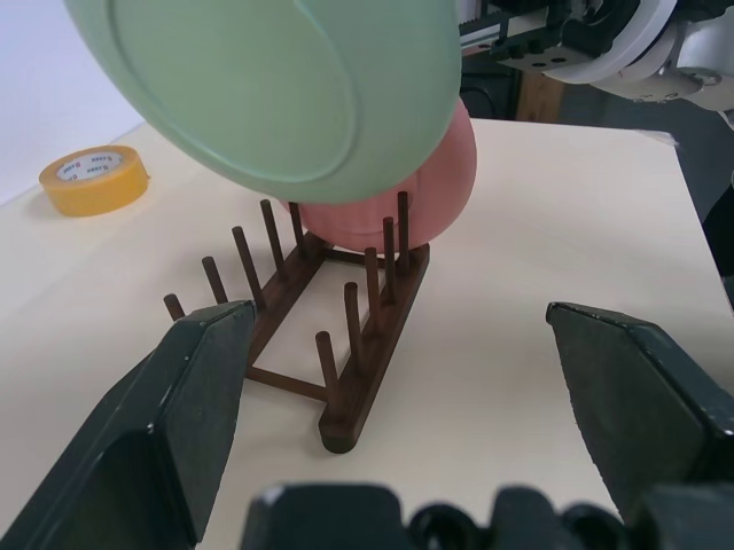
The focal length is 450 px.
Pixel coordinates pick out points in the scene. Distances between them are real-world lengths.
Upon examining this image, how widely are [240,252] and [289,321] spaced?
0.246ft

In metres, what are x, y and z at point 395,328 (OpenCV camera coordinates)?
(0.020, 0.035, 0.310)

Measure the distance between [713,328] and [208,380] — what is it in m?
0.37

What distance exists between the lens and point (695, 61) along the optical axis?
202mm

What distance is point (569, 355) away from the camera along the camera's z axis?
96 mm

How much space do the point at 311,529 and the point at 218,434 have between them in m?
0.04

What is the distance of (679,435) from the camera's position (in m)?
0.06

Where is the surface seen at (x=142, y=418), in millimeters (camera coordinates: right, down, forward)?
(-29, 19, 59)

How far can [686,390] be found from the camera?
2.50 inches

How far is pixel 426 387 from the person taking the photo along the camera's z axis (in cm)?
29.6

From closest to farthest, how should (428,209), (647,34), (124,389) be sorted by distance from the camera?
(124,389), (647,34), (428,209)

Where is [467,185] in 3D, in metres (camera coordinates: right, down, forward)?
(0.070, -0.063, 0.313)

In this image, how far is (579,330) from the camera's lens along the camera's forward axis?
0.09 meters

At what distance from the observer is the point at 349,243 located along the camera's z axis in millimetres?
369

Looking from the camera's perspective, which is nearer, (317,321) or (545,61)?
(545,61)

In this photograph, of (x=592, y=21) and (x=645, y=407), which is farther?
(x=592, y=21)

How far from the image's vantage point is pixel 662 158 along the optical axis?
20.04 inches

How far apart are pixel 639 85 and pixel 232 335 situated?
24.5cm

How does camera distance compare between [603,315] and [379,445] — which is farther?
[379,445]

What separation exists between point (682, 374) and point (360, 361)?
0.22 metres

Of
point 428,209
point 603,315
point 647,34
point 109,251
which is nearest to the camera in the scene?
point 603,315

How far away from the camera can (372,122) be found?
0.590ft

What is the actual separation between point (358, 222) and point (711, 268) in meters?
0.29
